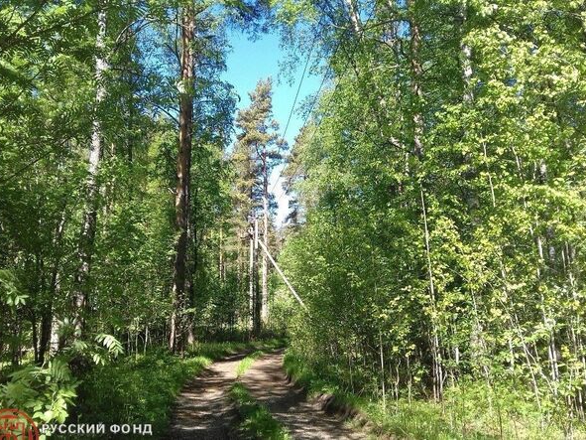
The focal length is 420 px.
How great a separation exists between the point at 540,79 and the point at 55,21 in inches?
220

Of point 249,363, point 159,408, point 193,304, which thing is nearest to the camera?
point 159,408

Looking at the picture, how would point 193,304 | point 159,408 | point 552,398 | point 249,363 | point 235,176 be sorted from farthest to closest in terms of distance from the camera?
point 235,176 → point 193,304 → point 249,363 → point 159,408 → point 552,398

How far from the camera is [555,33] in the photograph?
7.17 metres

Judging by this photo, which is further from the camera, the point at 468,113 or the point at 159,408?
the point at 159,408

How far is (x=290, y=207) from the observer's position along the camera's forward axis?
39343mm

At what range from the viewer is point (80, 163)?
5165mm

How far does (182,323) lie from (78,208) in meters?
11.0

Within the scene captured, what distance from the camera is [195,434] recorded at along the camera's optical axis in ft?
23.6

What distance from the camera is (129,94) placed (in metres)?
5.04

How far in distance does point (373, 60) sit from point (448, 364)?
8552 millimetres

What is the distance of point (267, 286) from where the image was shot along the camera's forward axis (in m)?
39.1

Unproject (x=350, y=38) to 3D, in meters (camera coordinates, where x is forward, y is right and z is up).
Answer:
(11.06, 1.50, 4.74)

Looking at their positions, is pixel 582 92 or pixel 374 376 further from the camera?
pixel 374 376

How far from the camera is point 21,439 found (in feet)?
8.42

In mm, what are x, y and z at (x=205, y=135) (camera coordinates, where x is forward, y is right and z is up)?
(16426, -3406, 3287)

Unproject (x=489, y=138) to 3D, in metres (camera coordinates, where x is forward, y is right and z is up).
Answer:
(5.95, 2.75, 1.14)

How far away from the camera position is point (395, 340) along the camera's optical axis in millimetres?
8739

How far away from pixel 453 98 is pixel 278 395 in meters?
8.73

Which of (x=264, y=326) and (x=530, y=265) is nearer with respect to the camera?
(x=530, y=265)

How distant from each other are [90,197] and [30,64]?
199cm

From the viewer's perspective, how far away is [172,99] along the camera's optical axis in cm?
576

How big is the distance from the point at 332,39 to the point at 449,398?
29.9ft
